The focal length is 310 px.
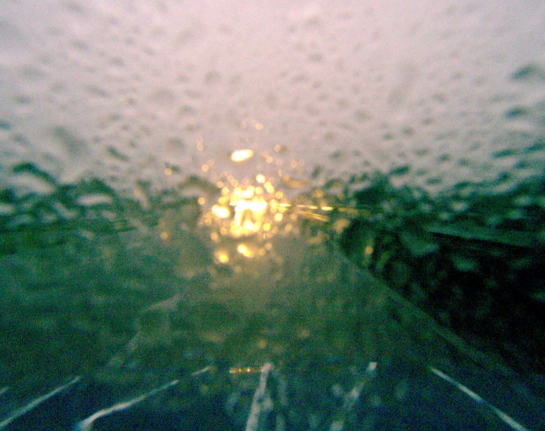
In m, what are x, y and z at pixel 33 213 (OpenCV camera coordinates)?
(-39.37, -0.35, 50.94)

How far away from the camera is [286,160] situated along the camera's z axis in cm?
4430

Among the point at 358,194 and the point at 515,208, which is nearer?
the point at 515,208

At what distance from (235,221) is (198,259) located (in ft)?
60.9

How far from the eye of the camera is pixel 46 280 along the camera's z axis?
24.8ft

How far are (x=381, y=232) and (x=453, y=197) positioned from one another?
106ft

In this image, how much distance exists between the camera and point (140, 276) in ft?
25.1

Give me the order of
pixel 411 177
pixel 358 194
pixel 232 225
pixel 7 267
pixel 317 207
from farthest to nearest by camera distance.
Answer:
pixel 358 194 → pixel 411 177 → pixel 232 225 → pixel 317 207 → pixel 7 267

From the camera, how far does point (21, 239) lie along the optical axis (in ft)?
94.1

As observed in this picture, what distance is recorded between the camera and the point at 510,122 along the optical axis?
24050mm

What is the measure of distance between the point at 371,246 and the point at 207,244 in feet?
22.0

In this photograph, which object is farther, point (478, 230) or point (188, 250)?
point (188, 250)

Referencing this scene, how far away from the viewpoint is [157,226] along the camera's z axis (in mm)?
27929

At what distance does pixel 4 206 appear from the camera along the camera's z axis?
156 ft

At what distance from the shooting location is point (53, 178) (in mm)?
71680

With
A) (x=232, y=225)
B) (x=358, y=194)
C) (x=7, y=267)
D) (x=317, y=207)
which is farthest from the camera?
(x=358, y=194)

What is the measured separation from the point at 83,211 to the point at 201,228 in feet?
192

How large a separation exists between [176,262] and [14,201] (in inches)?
2188

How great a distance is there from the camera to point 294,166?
44.4 meters

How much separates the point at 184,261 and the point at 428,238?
676 centimetres

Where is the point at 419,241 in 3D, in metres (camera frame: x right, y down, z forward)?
(3.62, 0.63, 7.82)

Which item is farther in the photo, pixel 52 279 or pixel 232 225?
pixel 232 225

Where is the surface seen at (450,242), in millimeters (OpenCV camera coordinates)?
(3886, 575, 6938)
